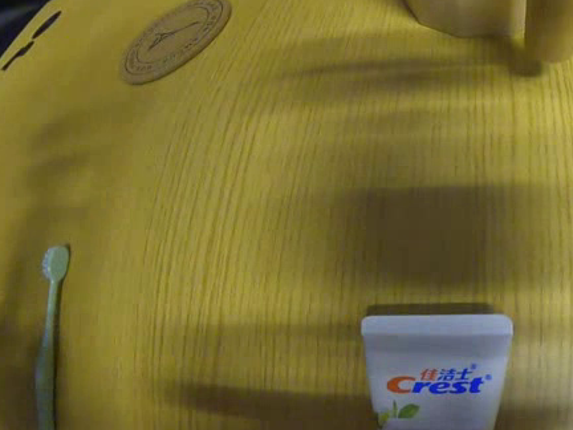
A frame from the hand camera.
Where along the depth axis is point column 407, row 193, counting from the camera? Roughly 6.3 in
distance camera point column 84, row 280 Roughly 8.7 in
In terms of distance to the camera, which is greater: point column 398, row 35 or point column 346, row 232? Point column 398, row 35
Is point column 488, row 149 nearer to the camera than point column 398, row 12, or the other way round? Point column 488, row 149
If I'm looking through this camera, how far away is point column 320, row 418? Roughly 5.6 in
